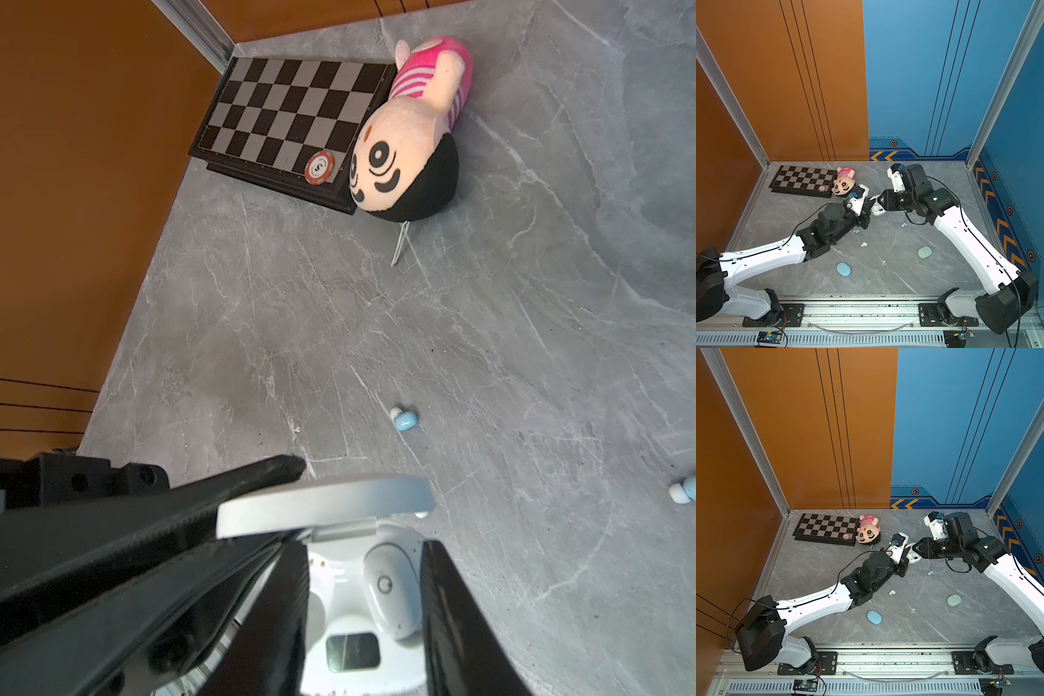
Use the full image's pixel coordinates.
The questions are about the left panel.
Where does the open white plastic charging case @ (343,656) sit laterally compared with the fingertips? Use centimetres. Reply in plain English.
0.5 cm left, roughly.

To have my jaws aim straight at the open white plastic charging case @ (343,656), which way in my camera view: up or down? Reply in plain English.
It's down.

